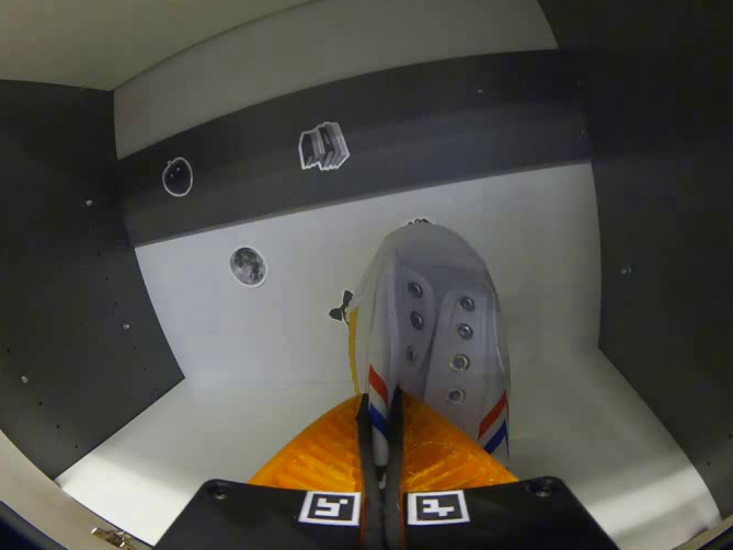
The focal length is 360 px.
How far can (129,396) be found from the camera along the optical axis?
0.302 m

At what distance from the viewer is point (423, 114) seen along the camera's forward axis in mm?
259

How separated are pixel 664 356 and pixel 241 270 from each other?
37.7cm

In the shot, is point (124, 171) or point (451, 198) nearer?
point (451, 198)

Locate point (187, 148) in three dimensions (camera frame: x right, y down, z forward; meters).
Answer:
(-0.187, -0.144, 0.303)

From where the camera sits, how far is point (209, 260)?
336mm

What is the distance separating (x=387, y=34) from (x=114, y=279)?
40.4 centimetres

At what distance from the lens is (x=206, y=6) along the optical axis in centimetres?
19.7

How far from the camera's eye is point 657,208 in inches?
6.34

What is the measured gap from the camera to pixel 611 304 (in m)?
0.259

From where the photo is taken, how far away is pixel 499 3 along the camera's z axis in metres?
0.207

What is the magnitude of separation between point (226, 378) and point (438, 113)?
1.314 feet

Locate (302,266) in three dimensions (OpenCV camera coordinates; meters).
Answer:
(-0.059, -0.008, 0.320)

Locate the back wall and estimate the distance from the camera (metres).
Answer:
(290, 305), 0.335 metres

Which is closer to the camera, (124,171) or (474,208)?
(474,208)

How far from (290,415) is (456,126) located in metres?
0.339

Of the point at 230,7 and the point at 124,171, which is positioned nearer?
the point at 230,7

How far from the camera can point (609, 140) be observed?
0.199 m
